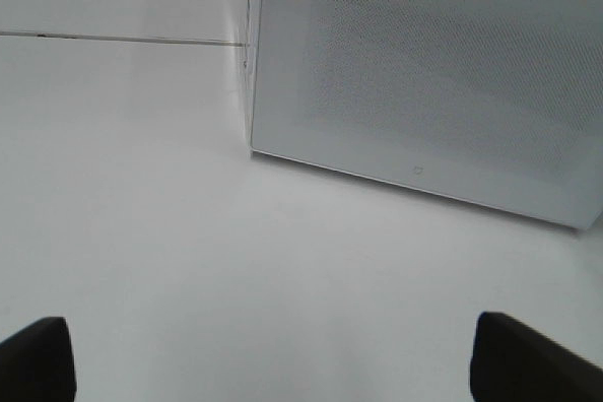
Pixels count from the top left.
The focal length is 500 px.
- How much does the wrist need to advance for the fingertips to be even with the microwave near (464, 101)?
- ~332 mm
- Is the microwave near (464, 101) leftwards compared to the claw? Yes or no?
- No
